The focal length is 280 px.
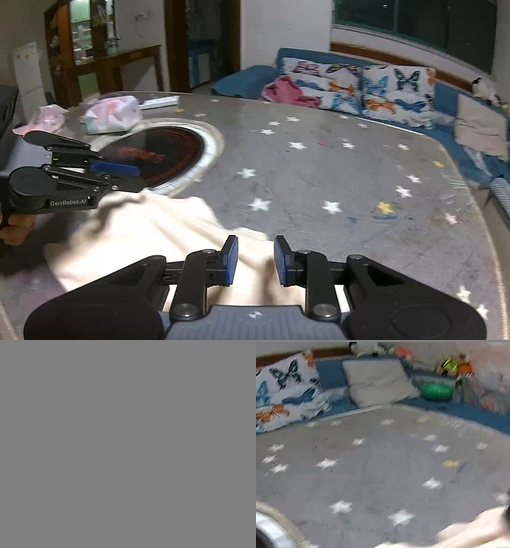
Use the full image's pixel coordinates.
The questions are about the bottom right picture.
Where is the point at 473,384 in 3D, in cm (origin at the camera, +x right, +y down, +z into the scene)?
(70.5, -48.5, 202.3)

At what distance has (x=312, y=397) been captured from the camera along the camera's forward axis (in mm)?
1891

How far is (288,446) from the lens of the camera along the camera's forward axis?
0.463m

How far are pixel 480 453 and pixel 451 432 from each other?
10.5 centimetres

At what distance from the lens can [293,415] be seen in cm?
173.6

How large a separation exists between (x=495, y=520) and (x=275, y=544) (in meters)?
0.211

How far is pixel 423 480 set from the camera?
1.183 feet

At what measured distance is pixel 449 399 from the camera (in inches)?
86.48

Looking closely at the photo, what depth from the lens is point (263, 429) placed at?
1.581 meters

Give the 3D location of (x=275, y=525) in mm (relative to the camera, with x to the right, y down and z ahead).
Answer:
(-113, 84, 265)

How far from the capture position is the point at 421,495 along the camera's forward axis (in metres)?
0.326

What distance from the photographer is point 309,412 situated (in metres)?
1.833

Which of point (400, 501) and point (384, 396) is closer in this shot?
point (400, 501)

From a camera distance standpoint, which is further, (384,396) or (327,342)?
(327,342)

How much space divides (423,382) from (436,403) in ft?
1.416

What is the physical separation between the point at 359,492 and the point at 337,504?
0.121 ft

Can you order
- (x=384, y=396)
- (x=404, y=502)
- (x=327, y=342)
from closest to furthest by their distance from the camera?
(x=404, y=502)
(x=384, y=396)
(x=327, y=342)

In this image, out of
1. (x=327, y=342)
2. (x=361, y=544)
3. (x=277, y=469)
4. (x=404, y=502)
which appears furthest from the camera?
(x=327, y=342)

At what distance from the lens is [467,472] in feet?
1.266

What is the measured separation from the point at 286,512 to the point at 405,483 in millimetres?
153

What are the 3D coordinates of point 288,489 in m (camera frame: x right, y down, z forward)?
(-0.118, 0.054, 0.329)

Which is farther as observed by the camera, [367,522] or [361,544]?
[367,522]

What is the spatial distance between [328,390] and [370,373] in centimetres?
37.9
